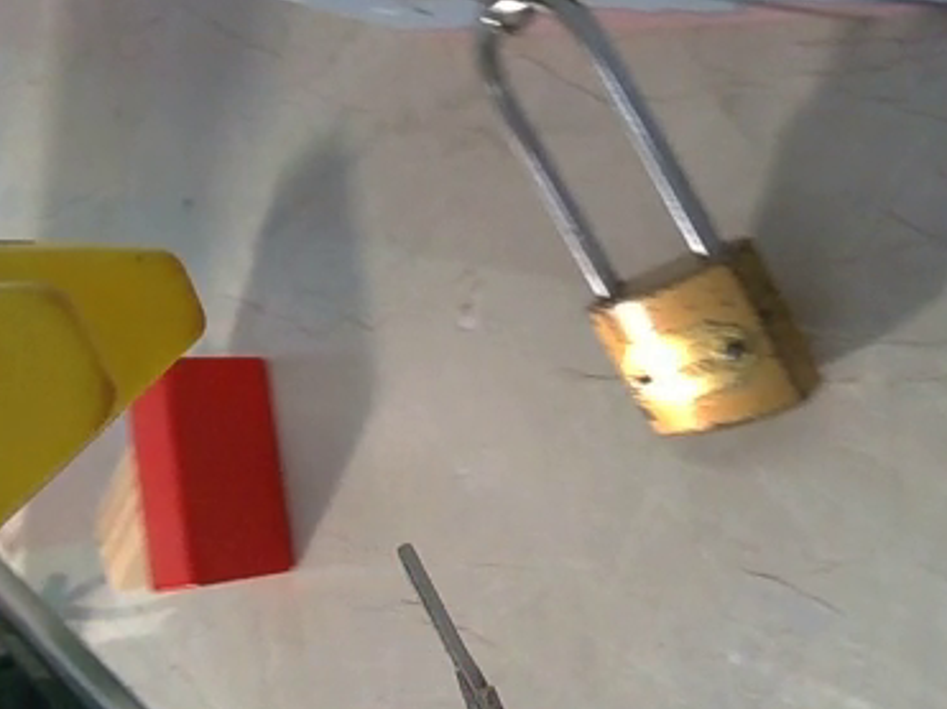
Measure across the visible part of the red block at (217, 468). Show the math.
True span ≈ 3.8 cm
Edges: (138, 479), (280, 460)
Apparent span = √((280 − 138)² + (479 − 460)²) = 143 px
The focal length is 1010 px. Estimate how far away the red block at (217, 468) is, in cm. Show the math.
Distance = focal length × true span ÷ apparent span = 1010 × 3.8 ÷ 143 = 26.8 cm
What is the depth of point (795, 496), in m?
0.161
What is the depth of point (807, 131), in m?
0.155
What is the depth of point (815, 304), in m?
0.157
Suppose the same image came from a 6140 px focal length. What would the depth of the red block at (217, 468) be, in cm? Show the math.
Distance = focal length × true span ÷ apparent span = 6140 × 3.8 ÷ 143 = 163.2 cm
